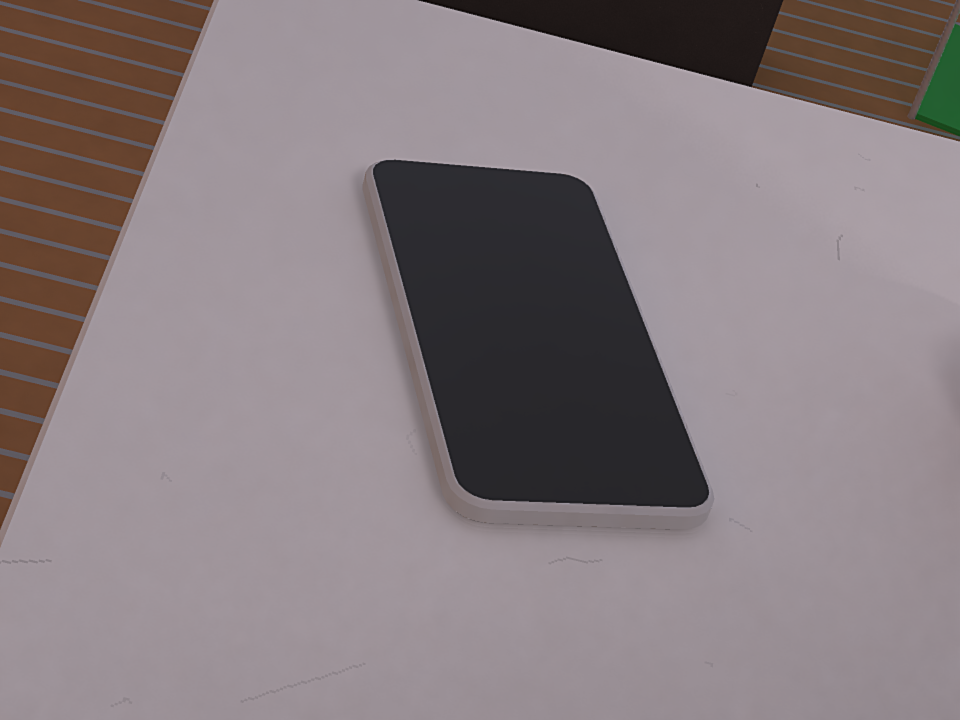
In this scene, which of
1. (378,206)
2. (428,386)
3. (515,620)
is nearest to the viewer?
(515,620)

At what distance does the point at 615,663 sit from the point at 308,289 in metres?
0.160

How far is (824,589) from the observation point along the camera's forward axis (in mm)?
611

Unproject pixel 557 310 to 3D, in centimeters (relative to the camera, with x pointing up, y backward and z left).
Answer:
(1.5, -66.8, -2.3)

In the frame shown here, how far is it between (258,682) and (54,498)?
77mm

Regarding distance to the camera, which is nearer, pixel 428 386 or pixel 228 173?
pixel 428 386

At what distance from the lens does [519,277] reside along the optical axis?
0.677 meters

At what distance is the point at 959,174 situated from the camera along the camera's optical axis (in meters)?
0.805

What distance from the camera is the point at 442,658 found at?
1.825 feet

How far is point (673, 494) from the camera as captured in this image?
2.015ft

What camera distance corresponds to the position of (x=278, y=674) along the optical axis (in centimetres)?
53.9

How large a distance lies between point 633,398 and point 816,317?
9.7 centimetres

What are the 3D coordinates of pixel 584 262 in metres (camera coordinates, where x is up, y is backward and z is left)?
(0.030, -0.691, -0.032)

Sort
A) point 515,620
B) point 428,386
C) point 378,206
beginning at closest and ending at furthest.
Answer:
point 515,620 → point 428,386 → point 378,206

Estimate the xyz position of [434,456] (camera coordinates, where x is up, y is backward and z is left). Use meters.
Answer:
(-0.027, -0.611, 0.013)

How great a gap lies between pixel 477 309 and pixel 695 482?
87 millimetres

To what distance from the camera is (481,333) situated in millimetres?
650

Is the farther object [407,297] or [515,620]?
[407,297]

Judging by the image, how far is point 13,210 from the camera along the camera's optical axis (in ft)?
6.630

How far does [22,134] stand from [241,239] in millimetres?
1499

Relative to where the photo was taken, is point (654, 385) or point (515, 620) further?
point (654, 385)

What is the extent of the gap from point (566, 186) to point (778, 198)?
0.085 meters

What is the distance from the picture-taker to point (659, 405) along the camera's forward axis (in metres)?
0.644
